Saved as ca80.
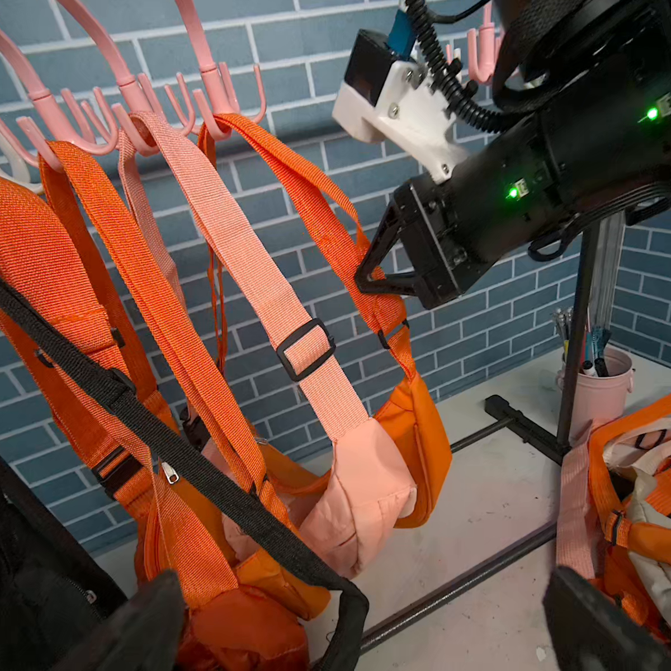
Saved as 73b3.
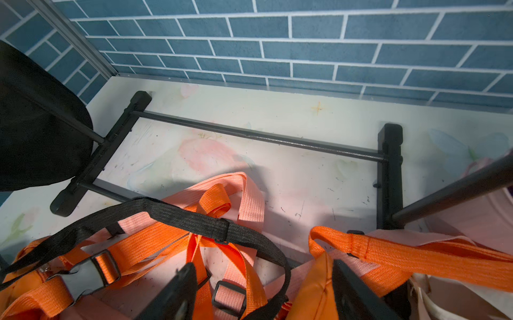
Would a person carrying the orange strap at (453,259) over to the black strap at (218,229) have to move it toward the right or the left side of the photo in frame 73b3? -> Left.
